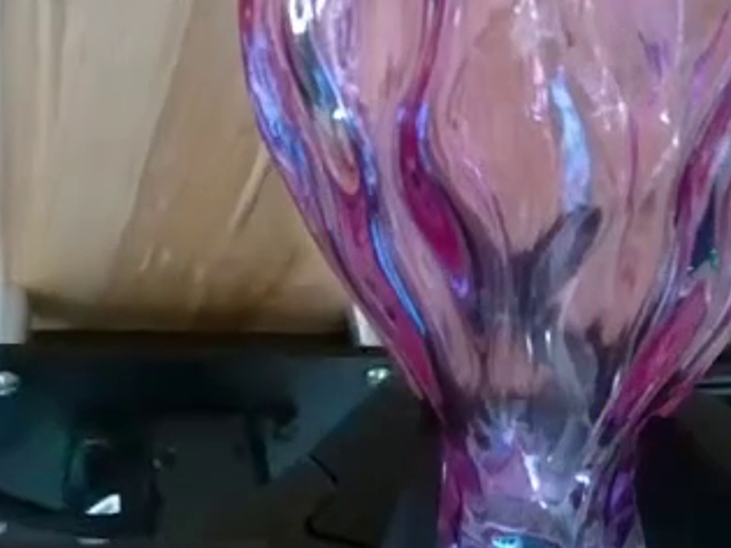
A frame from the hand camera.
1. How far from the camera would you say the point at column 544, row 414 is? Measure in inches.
3.0 in
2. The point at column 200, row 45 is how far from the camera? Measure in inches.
6.4 in
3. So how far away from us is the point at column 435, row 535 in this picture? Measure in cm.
8.4 cm
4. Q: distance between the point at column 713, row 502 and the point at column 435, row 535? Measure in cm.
3.1 cm
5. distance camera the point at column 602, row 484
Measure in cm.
8.1 cm
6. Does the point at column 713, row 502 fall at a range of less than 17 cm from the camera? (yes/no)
Yes
